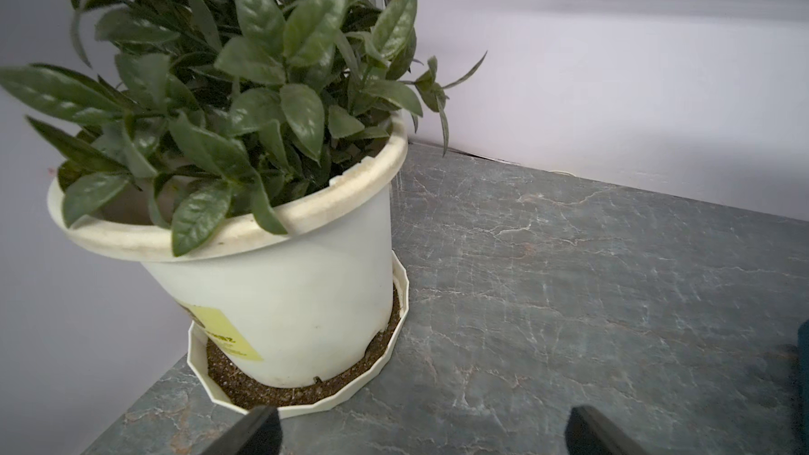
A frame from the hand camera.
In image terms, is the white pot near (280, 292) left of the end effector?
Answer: yes
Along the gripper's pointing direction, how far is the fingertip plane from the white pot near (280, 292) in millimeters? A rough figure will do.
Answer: approx. 57 mm
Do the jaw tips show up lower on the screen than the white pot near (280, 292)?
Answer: yes
